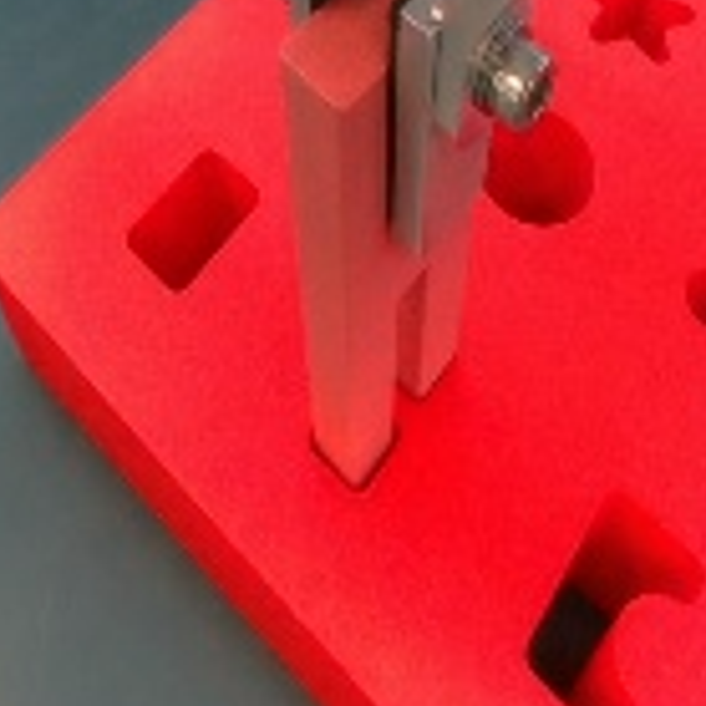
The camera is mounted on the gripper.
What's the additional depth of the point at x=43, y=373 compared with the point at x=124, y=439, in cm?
4.0
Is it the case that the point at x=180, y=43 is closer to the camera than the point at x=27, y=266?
No
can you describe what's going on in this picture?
a thick red foam piece with cutouts of different shapes sits on a grey-blue surface. metal parts with a bolt come down from the top, and a squared bar reaches down to one of the cutouts.
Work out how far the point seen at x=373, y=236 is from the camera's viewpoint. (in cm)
14.5
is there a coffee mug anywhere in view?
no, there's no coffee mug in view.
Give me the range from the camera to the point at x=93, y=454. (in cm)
25.2
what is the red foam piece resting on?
it's resting on a plain grey-blue surface.
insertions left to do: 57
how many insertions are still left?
57 insertions
